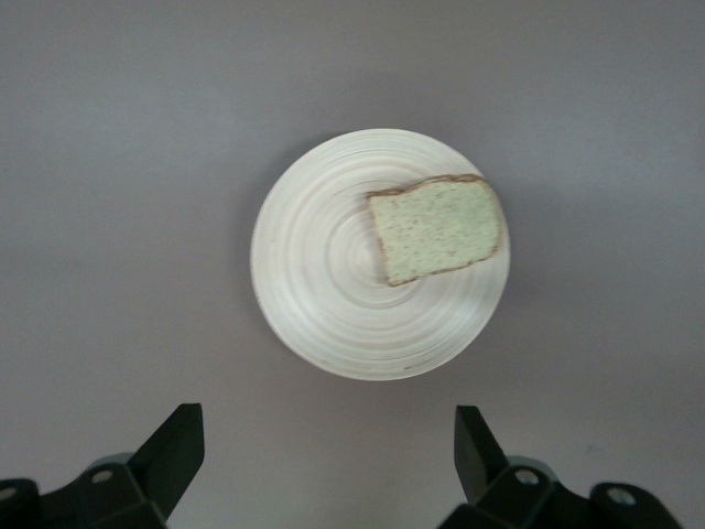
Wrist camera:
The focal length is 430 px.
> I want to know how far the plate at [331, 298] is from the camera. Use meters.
Its depth is about 0.538 m.
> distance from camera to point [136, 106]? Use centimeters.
Maybe 48.0 cm.
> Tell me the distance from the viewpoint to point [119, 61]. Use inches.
It's 18.4 in away.
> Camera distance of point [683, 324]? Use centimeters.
Approximately 59.4 cm.
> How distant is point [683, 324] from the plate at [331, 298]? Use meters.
I'd say 0.496 m.
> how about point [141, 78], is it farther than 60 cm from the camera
no
